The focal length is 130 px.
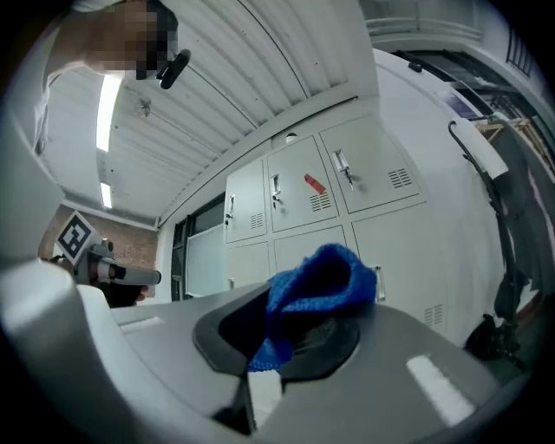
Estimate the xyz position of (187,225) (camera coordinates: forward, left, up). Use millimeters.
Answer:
(2737, 2165, -146)

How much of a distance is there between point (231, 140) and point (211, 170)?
2.042 feet

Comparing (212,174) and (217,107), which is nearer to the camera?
(217,107)

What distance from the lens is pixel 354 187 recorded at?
402mm

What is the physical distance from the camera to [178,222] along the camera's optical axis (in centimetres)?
316.7

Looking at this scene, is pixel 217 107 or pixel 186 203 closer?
pixel 217 107

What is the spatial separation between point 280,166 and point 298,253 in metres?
0.403

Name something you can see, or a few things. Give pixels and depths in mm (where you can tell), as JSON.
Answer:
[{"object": "locker doors", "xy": [347, 199], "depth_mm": 406}, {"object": "blue cloth", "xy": [314, 291]}]

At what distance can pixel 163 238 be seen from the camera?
2.932 meters

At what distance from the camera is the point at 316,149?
519 mm

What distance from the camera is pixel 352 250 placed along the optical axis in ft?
1.188

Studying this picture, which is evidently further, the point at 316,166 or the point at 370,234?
the point at 316,166

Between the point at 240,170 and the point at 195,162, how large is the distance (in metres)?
1.661

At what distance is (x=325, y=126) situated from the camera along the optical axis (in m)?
0.527

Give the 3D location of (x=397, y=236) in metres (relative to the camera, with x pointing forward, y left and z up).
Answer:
(0.301, -0.343, -0.048)

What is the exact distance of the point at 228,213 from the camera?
0.696 metres

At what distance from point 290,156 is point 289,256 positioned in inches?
17.56

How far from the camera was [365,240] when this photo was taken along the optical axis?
0.348m
